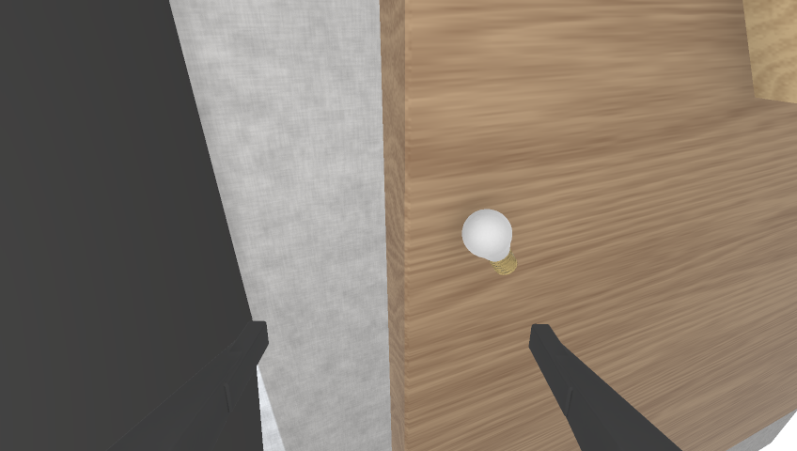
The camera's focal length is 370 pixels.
<question>For the fingers to point straight at the bulb, how much horizontal and vertical travel is needed?</question>
<answer>Right by 3.9 centimeters and up by 1.1 centimeters.</answer>
<question>Before approaching pixel (x=558, y=177), how far must I move horizontally and vertically to be lined up?</question>
<answer>Right by 8.0 centimeters and up by 3.2 centimeters.</answer>
<question>Pixel (x=757, y=69) within 44 centimeters of the fingers' ends? (Y/N)</question>
<answer>Y.</answer>
